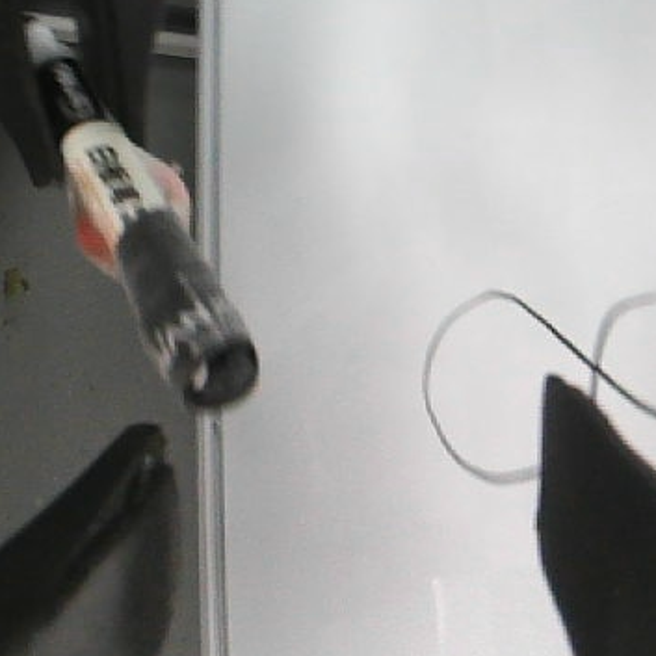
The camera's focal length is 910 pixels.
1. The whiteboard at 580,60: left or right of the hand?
right
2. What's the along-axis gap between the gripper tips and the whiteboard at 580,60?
300 mm
